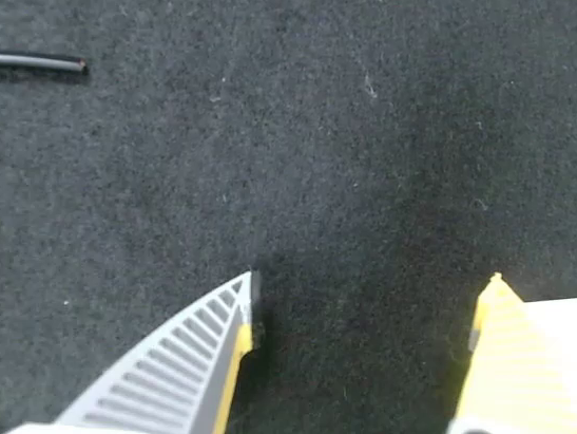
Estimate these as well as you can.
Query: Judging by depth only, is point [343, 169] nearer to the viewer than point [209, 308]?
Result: No.
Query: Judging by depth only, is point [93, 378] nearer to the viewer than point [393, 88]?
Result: Yes.
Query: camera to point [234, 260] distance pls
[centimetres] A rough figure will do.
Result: 14 cm.
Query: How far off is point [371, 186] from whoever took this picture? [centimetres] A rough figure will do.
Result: 15 cm.
